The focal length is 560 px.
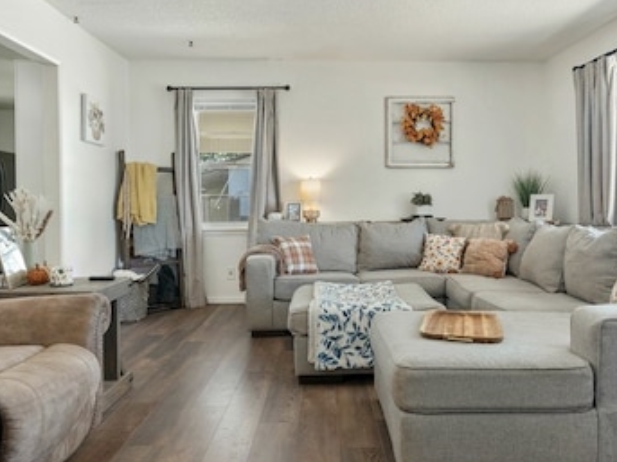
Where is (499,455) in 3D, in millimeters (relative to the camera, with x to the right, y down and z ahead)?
(688, 805, 2032)

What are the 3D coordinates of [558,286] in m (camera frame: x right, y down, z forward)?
(1.70, 0.38, 3.77)

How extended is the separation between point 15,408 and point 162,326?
313 centimetres

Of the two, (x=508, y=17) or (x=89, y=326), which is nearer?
(x=89, y=326)

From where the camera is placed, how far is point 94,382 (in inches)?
94.6

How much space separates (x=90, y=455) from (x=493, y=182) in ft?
15.3

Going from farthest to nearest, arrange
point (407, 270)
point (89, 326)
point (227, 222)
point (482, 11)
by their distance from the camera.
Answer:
point (227, 222), point (407, 270), point (482, 11), point (89, 326)

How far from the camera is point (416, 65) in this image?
227 inches

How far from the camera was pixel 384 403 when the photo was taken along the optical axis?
2.48 metres

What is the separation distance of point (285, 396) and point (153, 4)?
9.55 feet

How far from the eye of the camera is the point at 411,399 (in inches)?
80.4

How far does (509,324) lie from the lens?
2.70 m

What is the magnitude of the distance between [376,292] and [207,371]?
1203mm

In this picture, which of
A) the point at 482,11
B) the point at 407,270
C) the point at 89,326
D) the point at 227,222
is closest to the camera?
the point at 89,326

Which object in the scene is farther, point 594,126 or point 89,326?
point 594,126

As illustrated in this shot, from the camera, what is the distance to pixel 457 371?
2.04 m

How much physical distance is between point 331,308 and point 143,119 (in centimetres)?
354

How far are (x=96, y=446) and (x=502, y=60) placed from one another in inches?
202

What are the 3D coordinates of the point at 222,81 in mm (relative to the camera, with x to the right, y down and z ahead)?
(-878, -1540, 5773)

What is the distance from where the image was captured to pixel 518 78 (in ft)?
18.9

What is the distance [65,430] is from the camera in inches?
83.4

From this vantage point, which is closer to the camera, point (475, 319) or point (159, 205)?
point (475, 319)

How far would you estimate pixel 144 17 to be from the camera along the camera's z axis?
4.40 meters
